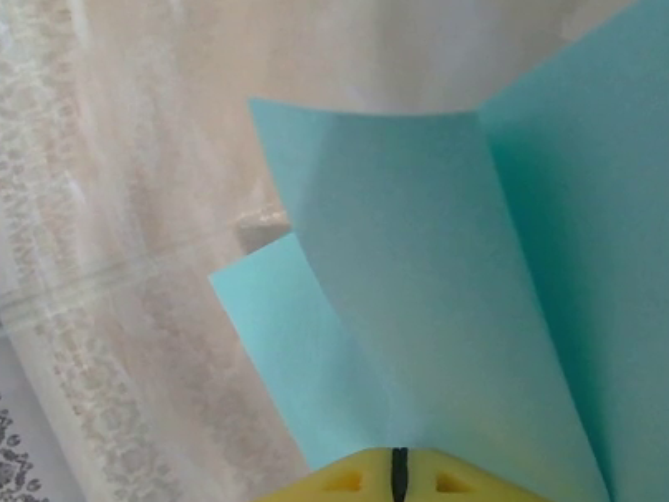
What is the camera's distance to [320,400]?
0.110m

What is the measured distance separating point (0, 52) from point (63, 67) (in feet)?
0.265

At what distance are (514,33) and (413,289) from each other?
0.095ft

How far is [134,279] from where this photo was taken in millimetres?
195

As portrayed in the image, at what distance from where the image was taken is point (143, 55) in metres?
0.126

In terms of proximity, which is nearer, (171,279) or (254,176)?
(254,176)

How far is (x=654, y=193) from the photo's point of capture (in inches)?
1.87

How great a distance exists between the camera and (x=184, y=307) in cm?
16.4

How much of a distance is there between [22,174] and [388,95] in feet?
0.875

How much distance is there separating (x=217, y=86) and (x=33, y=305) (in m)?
0.400

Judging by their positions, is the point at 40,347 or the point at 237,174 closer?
the point at 237,174

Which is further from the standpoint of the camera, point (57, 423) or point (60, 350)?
point (57, 423)

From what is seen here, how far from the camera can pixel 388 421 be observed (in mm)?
94

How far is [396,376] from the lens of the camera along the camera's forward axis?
0.276 ft

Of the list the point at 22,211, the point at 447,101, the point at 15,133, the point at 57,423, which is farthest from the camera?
the point at 57,423

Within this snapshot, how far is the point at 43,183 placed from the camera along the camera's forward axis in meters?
0.262

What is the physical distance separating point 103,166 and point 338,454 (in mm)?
107

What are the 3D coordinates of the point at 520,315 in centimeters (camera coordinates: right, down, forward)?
(1.8, 0.6, 6.2)

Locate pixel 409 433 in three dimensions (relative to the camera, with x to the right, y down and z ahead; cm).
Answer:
(1.1, 2.5, 9.0)

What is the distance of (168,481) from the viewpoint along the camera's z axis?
0.912ft

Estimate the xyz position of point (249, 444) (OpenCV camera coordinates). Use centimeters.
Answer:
(-2.0, 4.7, 16.2)

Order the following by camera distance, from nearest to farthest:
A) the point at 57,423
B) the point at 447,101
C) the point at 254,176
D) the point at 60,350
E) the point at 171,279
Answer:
1. the point at 447,101
2. the point at 254,176
3. the point at 171,279
4. the point at 60,350
5. the point at 57,423
